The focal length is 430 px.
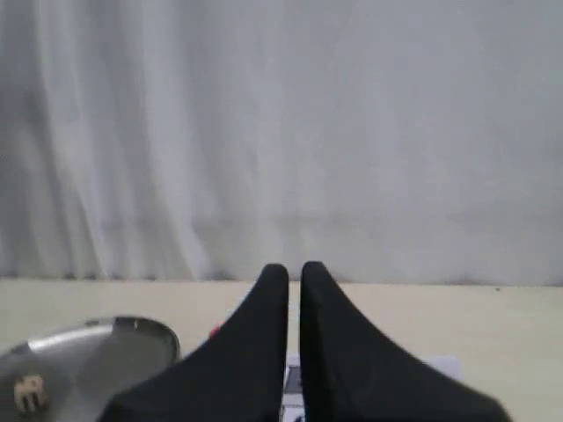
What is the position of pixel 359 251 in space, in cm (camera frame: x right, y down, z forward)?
(13.0, 9.4, 71.6)

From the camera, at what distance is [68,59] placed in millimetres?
724

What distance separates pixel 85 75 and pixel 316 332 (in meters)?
0.755

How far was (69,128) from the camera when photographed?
76.0 centimetres

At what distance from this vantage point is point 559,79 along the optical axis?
590 mm

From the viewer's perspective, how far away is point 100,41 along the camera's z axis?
70.5cm

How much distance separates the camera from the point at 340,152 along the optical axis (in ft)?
2.234

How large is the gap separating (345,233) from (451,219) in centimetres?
16.4

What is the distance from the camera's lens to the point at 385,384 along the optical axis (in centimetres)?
6.1

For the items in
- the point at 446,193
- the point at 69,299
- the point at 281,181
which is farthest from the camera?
the point at 69,299

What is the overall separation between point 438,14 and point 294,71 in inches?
8.40

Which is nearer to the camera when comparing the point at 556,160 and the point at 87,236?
the point at 556,160

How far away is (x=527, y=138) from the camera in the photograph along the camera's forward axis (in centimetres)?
61.8

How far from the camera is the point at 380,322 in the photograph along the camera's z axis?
0.602 metres

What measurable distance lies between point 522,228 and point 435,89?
0.806 ft

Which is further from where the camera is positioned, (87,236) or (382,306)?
(87,236)

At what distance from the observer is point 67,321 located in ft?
2.273

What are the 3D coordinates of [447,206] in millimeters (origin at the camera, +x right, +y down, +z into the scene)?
(255, 19, 666)

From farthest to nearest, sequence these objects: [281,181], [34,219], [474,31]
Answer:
[34,219]
[281,181]
[474,31]

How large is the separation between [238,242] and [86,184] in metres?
0.294

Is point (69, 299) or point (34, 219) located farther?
point (34, 219)

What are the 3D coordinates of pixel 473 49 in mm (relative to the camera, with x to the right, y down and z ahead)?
(266, -199, 602)

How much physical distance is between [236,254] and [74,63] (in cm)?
41.9
